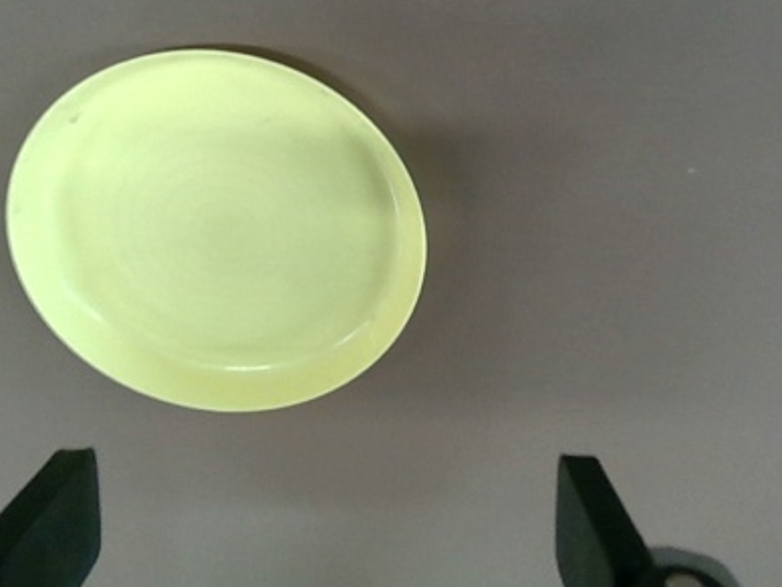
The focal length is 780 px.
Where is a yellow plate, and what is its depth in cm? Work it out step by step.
Pixel: (216, 232)
Endpoints: (9, 230), (424, 230)
Apparent span = 424 - 9 = 415 px
True span ~ 18.6 cm
Distance from the camera = focal length * true span / apparent span = 780 * 18.6 / 415 = 35.0 cm
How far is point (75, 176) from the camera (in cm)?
34.6
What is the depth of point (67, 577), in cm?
13.6
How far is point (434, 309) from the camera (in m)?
0.382
